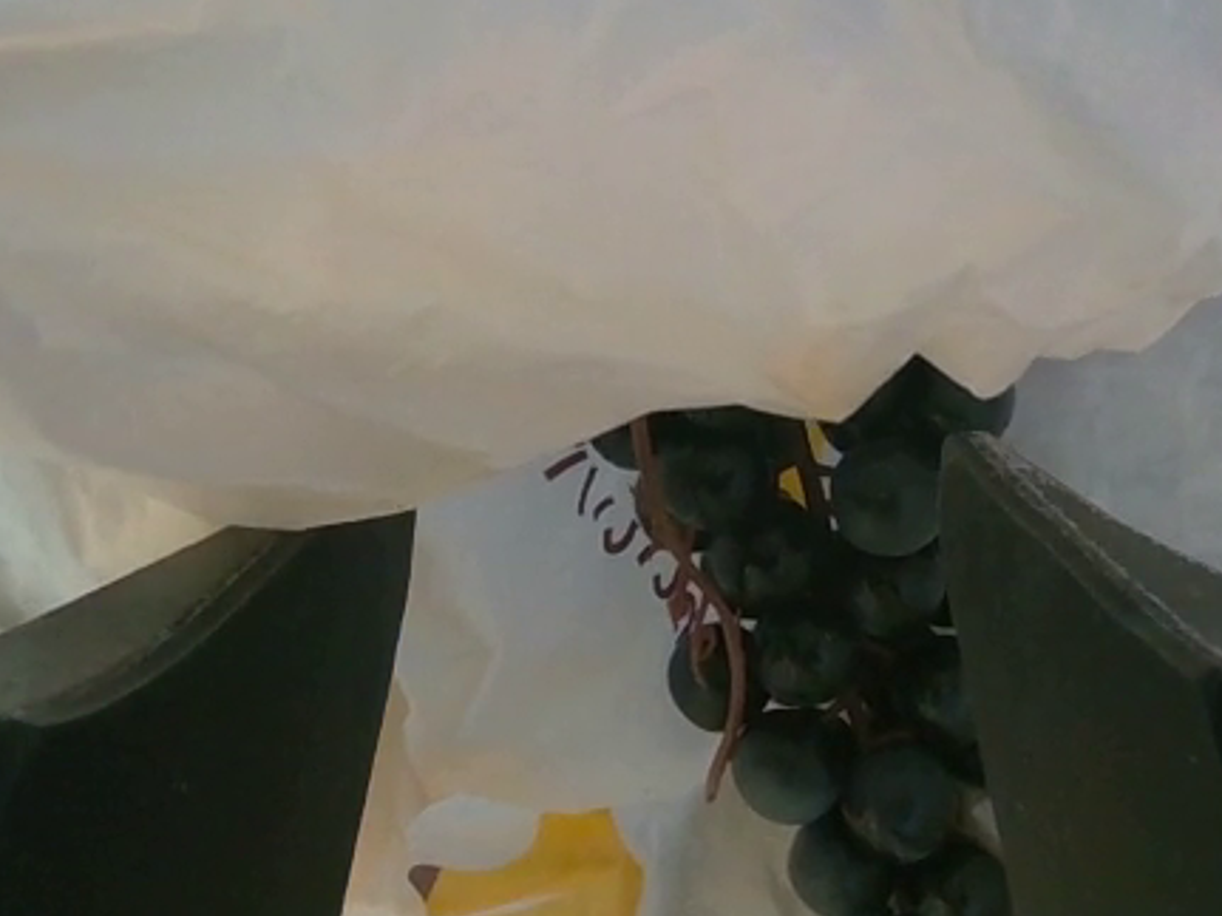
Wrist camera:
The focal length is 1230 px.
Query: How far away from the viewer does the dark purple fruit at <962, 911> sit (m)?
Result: ~0.155 meters
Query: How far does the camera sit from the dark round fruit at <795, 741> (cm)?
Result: ~15.9 centimeters
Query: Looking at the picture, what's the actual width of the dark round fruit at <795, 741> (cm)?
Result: ~1.4 centimeters
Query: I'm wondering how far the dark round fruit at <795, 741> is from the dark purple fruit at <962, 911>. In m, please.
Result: ~0.030 meters
